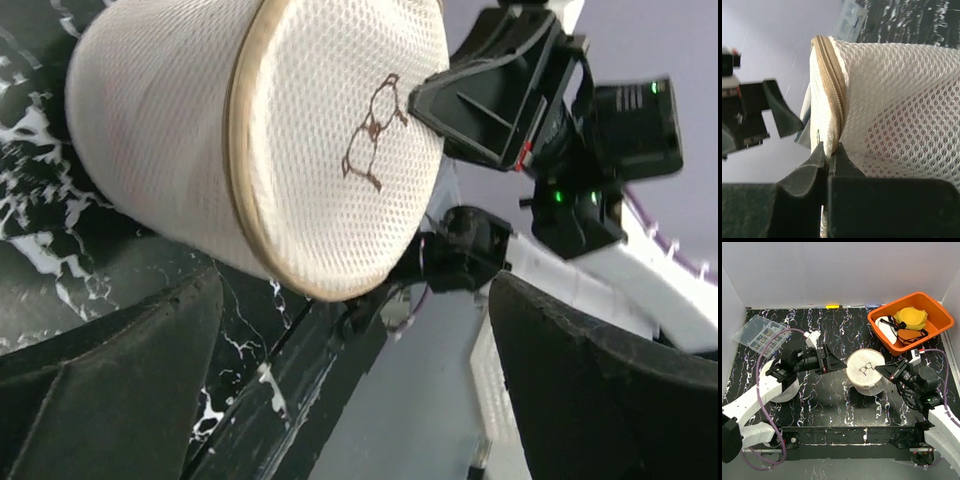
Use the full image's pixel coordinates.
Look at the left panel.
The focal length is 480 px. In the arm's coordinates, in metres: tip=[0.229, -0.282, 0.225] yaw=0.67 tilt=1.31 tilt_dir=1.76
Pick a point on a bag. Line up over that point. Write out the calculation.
Bag: pixel (266, 114)
Spot straight below the gripper: (21, 281)
Error right in the image ≈ -0.007 m (as if seen from straight overhead; perspective puts the point's pixel right of the landing spot)
Error up in the image ≈ 0.056 m
Image right, in the arm's axes = (cos(yaw), sin(yaw)) = (cos(0.67), sin(0.67)) = (0.784, 0.621)
Image up, in the arm's axes = (-sin(yaw), cos(yaw)) = (-0.621, 0.784)
Move = error right × image right + error up × image up = -0.007 × (0.784, 0.621) + 0.056 × (-0.621, 0.784) = (-0.040, 0.040) m
Target = tip + move = (0.229, -0.282) + (-0.040, 0.040) = (0.189, -0.242) m
Distance to move = √((-0.040)² + 0.040²) = 0.057 m
Lined up before moving (within 0.02 m)? 0.057 ≥ 0.02, so no
